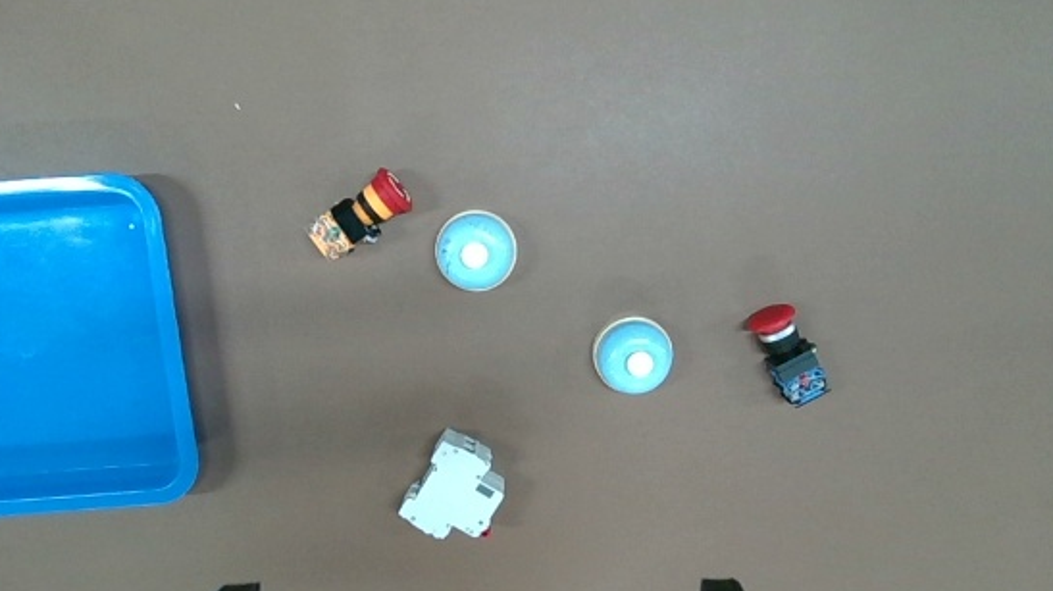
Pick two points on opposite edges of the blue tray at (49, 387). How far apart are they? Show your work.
Actual size ≈ 26.3 cm
Edge pixels: (32, 179), (55, 511)
Size in pixels = √((55 - 32)² + (511 - 179)²) = 333 px
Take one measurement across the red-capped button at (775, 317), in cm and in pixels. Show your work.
Actual size ≈ 3.8 cm
Edge pixels: (749, 329), (795, 310)
Size in pixels = √((795 - 749)² + (329 - 310)²) = 50 px
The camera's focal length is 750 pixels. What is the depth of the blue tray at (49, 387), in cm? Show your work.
Depth = focal length · actual size / size in pixels = 750 · 26.3 / 333 = 59.2 cm
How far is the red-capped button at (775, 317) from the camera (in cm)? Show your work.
Depth = focal length · actual size / size in pixels = 750 · 3.8 / 50 = 57.0 cm
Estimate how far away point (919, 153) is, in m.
0.59
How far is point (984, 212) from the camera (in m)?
0.60
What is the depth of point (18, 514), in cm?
63.2
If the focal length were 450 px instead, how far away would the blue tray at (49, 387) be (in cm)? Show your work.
Depth = focal length · actual size / size in pixels = 450 · 26.3 / 333 = 35.5 cm
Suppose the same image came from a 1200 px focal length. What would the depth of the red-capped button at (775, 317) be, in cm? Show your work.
Depth = focal length · actual size / size in pixels = 1200 · 3.8 / 50 = 91.2 cm
